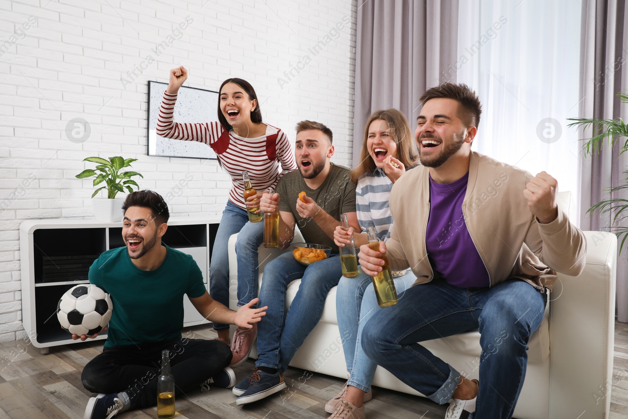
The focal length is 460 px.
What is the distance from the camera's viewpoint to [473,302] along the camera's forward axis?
1524 mm

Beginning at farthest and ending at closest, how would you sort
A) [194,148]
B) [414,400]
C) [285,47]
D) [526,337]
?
[285,47] → [194,148] → [414,400] → [526,337]

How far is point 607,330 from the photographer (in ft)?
4.82

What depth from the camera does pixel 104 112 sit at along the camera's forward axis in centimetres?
299

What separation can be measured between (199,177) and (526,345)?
2685mm

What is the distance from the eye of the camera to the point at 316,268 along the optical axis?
1.97 metres

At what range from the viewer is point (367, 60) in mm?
4453

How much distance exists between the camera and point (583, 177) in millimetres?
3135

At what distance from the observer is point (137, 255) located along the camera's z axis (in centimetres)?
175

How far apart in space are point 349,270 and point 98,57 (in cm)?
223

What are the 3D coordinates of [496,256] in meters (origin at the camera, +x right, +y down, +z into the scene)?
(0.58, 0.15, 1.46)

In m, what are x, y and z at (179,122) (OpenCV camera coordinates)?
(-0.96, -0.63, 3.32)

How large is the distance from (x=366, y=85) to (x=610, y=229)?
2.43m

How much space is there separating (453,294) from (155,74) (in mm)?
2580

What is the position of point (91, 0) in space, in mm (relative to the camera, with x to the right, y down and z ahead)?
(-1394, -1307, 2898)

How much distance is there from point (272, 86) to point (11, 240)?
2.27 metres

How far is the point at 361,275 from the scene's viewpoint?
1.82m

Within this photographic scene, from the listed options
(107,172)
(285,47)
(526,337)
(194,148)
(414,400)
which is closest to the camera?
(526,337)

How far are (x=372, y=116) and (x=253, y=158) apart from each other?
24.7 inches

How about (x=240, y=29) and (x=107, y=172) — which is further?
(x=240, y=29)

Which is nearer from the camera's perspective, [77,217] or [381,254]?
[381,254]

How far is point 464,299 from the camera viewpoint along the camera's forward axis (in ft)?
5.06

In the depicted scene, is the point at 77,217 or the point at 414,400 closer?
the point at 414,400
